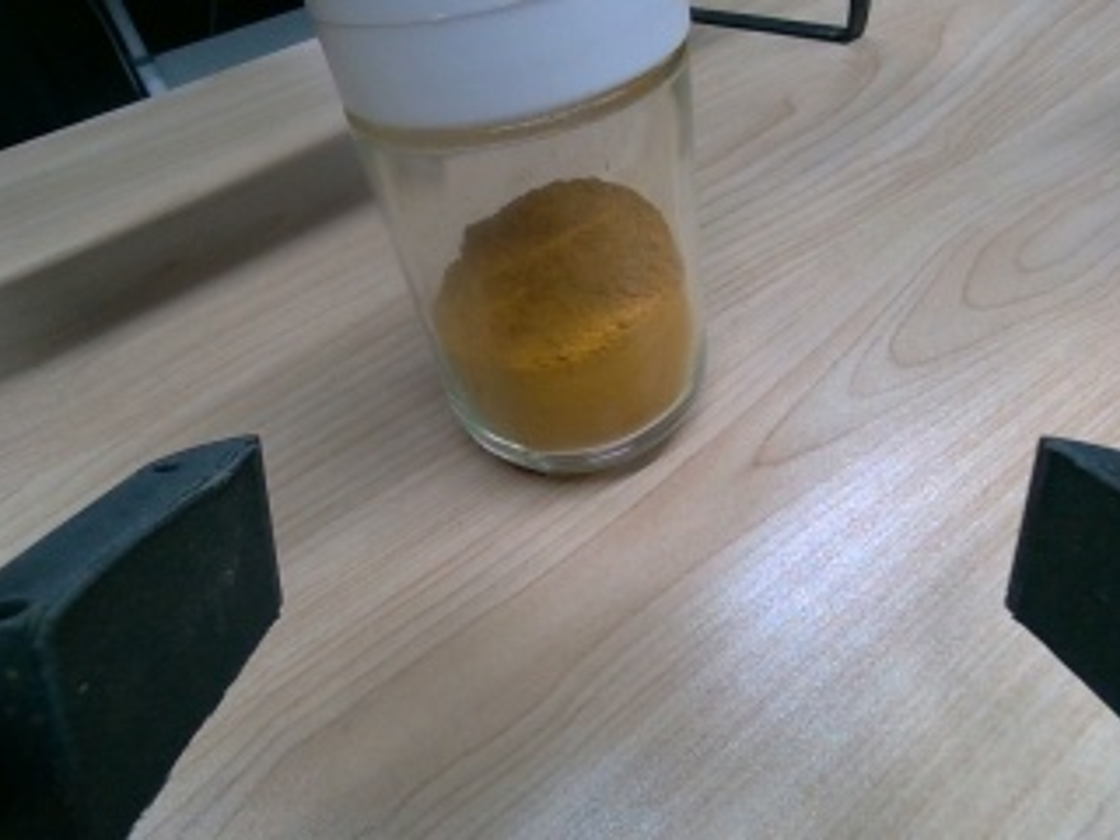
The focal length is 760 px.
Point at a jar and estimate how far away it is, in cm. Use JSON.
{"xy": [516, 96], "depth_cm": 13.5}
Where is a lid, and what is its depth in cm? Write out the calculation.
Location: (442, 61)
Edges: (330, 64), (652, 64)
Span in pixels = 652 - 330 = 322 px
Actual span ≈ 6.1 cm
Distance from the camera = focal length * actual span / span in pixels = 760 * 6.1 / 322 = 14.4 cm
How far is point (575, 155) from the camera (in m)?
0.146
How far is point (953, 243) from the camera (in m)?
0.257
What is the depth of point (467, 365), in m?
0.184
